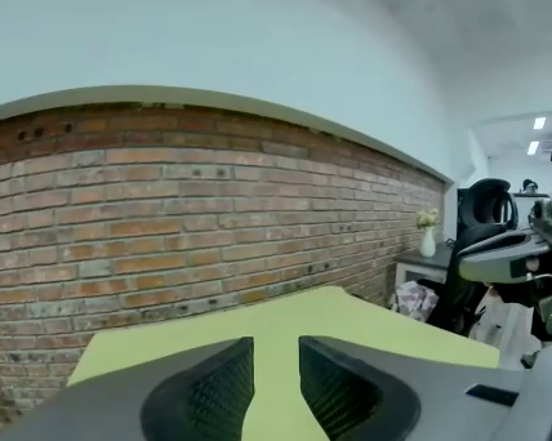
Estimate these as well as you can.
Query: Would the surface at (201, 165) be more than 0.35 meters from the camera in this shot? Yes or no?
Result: Yes.
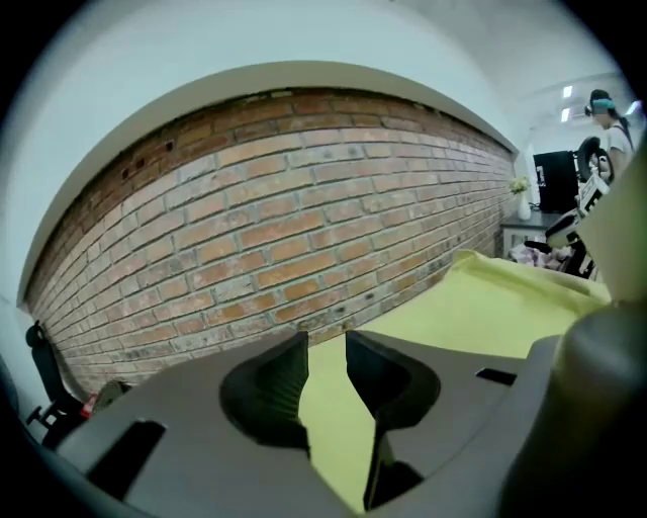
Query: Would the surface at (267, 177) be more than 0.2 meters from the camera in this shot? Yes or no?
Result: Yes.
